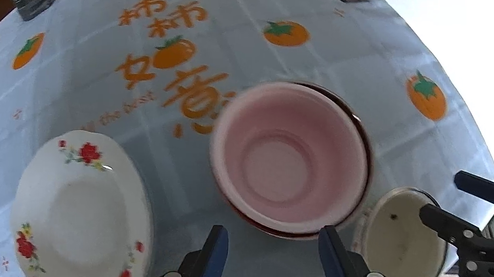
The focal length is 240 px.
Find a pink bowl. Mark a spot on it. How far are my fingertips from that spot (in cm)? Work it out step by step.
Where the fingertips would meet: pixel (271, 231), depth ≈ 13.1 cm
Pink bowl: pixel (287, 154), depth ≈ 22.7 cm
Ahead = object depth - fingertip depth = 22.7 - 13.1 = 9.6 cm
Right of the fingertips ≈ 1.5 cm
Down from the fingertips ≈ -4.8 cm
Distance = √(ahead² + right² + down²) = √(9.6² + 1.5² + (-4.8)²) = 10.8 cm
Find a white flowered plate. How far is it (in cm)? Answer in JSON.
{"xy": [81, 223], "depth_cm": 17.8}
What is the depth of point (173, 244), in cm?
20.3
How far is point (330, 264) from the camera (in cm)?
9.4
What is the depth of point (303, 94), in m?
0.20
